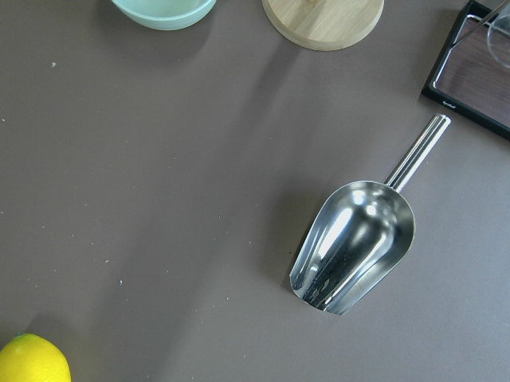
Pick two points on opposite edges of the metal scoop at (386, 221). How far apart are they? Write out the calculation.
Real size ≈ 8.8 cm
Opposite edges: (349, 183), (410, 245)
Size in pixels = √((410 - 349)² + (245 - 183)²) = 87 px
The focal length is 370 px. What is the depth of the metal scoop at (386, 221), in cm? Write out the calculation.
Depth = focal length × real size / size in pixels = 370 × 8.8 / 87 = 37.4 cm
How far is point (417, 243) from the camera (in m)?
0.414
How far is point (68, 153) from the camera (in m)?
0.405
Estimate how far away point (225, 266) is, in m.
0.398
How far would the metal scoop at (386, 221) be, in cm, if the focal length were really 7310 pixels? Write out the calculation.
Depth = focal length × real size / size in pixels = 7310 × 8.8 / 87 = 739.4 cm
